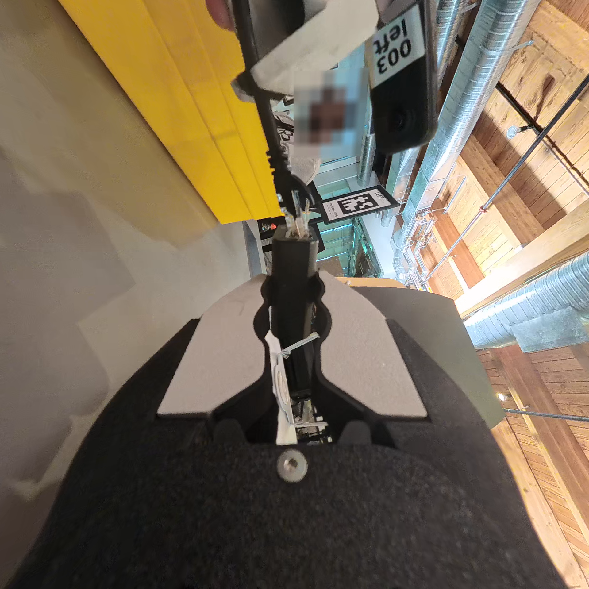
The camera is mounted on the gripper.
### Which is the more faraway one, pixel x=570, y=424 or the yellow bin @ x=178, y=95?
pixel x=570, y=424

### i need the depth for the black panel @ x=430, y=334
51 centimeters

### distance camera pixel x=232, y=129
24 centimeters

### How do pixel x=587, y=265 and pixel x=570, y=121 compare, which is closer to the camera?
pixel x=587, y=265

